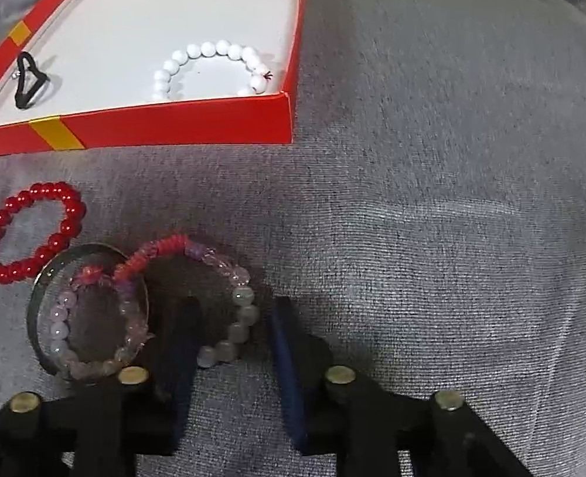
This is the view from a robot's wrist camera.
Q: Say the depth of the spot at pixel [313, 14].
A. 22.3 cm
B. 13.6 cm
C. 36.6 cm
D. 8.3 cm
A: A. 22.3 cm
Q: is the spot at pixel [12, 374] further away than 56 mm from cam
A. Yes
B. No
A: A. Yes
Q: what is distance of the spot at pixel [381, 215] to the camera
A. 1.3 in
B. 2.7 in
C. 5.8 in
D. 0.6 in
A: C. 5.8 in
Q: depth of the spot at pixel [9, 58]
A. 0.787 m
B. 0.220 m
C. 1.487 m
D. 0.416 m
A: B. 0.220 m
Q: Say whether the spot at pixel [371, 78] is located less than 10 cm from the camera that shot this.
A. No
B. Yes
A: A. No
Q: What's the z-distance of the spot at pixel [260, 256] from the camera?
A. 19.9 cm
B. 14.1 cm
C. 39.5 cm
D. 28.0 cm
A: B. 14.1 cm
